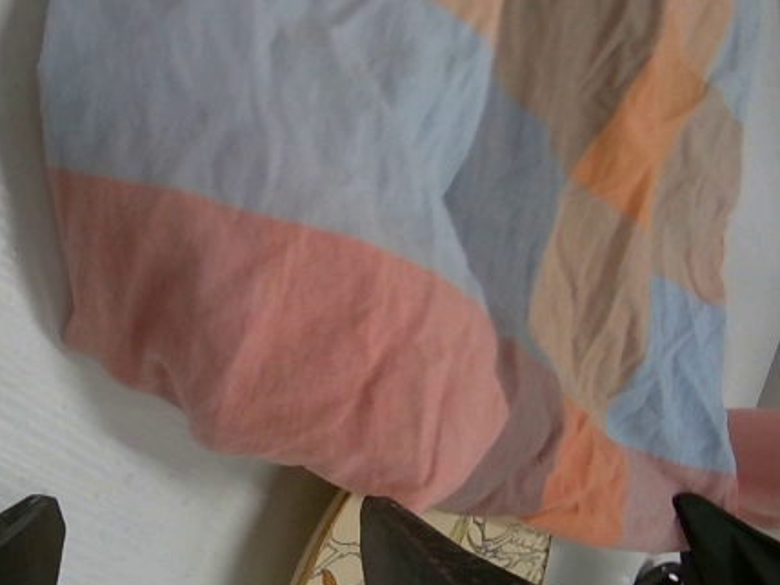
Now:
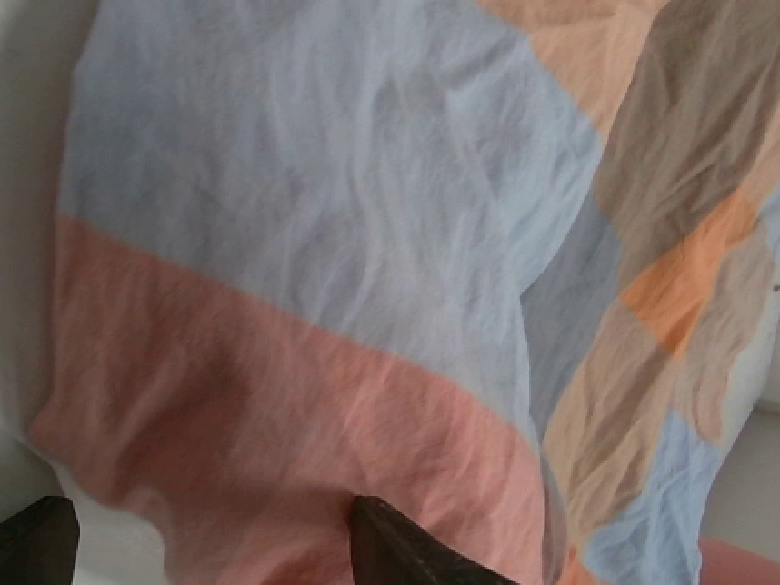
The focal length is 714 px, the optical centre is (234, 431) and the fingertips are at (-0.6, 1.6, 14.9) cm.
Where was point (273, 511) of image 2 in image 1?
[245, 362]
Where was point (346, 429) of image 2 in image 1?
[286, 289]
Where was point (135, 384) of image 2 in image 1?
[123, 276]
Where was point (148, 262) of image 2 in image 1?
[111, 184]
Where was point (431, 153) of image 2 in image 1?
[325, 76]
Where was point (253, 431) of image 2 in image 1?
[208, 292]
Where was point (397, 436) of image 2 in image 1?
[330, 290]
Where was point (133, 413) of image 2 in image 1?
[128, 298]
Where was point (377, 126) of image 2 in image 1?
[275, 64]
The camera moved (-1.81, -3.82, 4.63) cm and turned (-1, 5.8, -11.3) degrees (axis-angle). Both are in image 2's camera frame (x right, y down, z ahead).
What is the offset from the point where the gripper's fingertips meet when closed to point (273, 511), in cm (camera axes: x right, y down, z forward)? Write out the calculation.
Same point in image 1: (245, 362)
Lens distortion: small
Corrected for the turn = (245, 362) rotated by (1, -5.8, 11.3) degrees = (188, 346)
Parallax in y = 346 − 511 = -165 px
Pixels from centre = 346 − 431 = -85 px
Depth = (focal length × move down − pixels from centre × move ahead) / parallax = (714 × (-3.82) − (-85) × 4.63) / (-165) = (-2727.48 − (-393.55)) / (-165) = -2333.93 / (-165) = 14.1 cm
Right of the camera = (x − centre x) × depth / focal length = (273 − 234) × 14.1 / 714 = 0.8 cm
Down from the camera = (y − centre y) × depth / focal length = (511 − 431) × 14.1 / 714 = 1.6 cm
Offset = (right, down, depth) − fingertips = (0.8, 1.6, 14.1) − (-0.6, 1.6, 14.9) = (1.4, 0.0, -0.8) cm
Would closing now pinch that exact spot? yes
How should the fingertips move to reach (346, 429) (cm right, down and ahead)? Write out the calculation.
Same point in image 1: (286, 289)
Lens distortion: small
Corrected for the turn = (286, 289) rotated by (1, -5.8, 11.3) degrees = (242, 283)
Parallax in y = 283 − 429 = -146 px
Pixels from centre = 283 − 431 = -148 px
Depth = (focal length × move down − pixels from centre × move ahead) / parallax = (714 × (-3.82) − (-148) × 4.63) / (-146) = (-2727.48 − (-685.24)) / (-146) = -2042.24 / (-146) = 14.0 cm
Right of the camera = (x − centre x) × depth / focal length = (346 − 234) × 14.0 / 714 = 2.2 cm
Down from the camera = (y − centre y) × depth / focal length = (429 − 431) × 14.0 / 714 = 0.0 cm
Offset = (right, down, depth) − fingertips = (2.2, 0.0, 14.0) − (-0.6, 1.6, 14.9) = (2.8, -1.6, -0.9) cm
Would closing now pinch that exact spot? maybe
